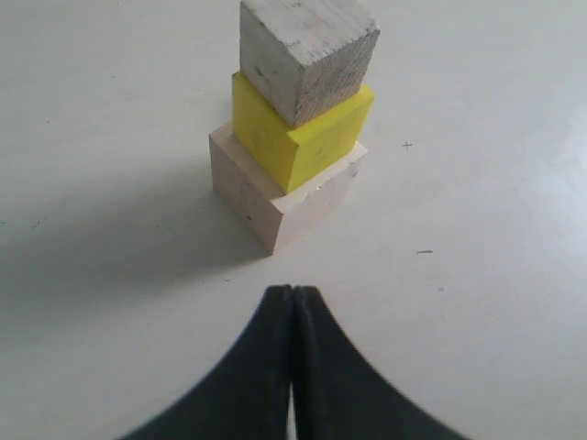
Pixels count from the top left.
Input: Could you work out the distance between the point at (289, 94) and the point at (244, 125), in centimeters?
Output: 6.5
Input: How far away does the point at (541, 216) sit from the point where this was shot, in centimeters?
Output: 40.2
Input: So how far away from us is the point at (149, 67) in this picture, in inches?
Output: 16.7
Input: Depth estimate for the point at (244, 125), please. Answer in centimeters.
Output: 28.0
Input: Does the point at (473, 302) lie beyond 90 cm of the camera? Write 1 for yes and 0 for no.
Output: 0
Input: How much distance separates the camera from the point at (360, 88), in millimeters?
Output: 259
